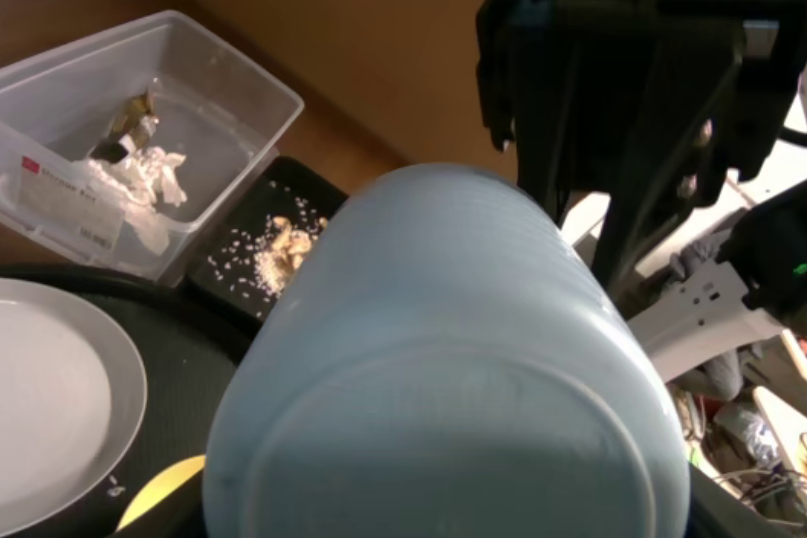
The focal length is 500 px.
The forward offset of the white plate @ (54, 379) from the gripper's fingertips along the approach axis is 0.224 metres.
Relative to the jaws, the side-to-side position of the white plate is 0.299 metres to the left.
